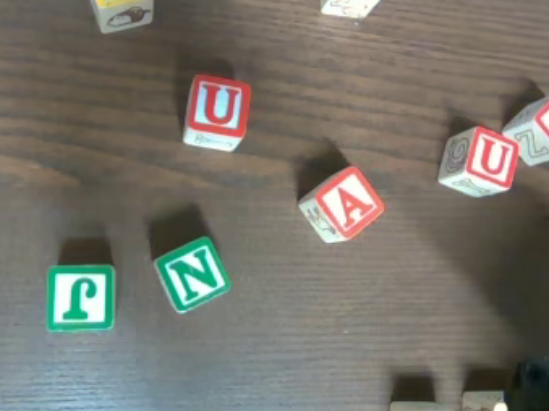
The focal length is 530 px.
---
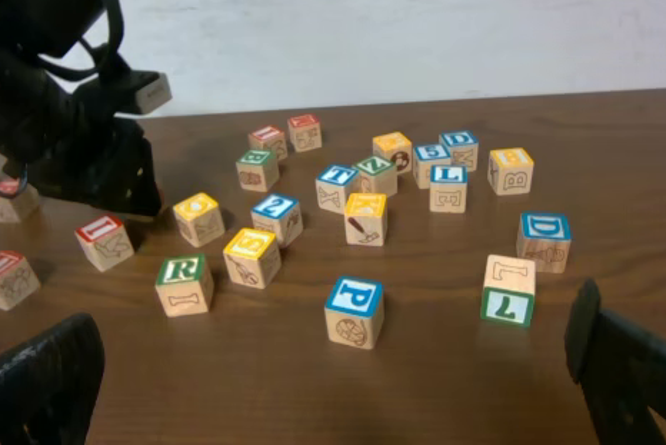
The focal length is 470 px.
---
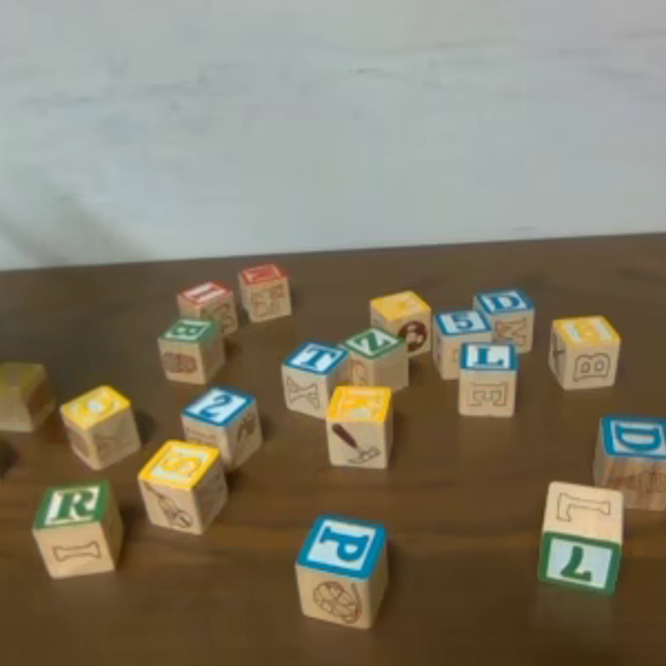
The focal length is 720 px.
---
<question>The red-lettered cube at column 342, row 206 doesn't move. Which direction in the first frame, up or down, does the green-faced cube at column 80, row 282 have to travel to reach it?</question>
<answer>up</answer>
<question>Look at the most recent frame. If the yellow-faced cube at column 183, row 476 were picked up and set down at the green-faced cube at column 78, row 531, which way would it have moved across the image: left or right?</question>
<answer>left</answer>
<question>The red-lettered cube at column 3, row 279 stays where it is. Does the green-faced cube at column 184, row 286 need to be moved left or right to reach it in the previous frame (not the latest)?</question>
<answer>left</answer>
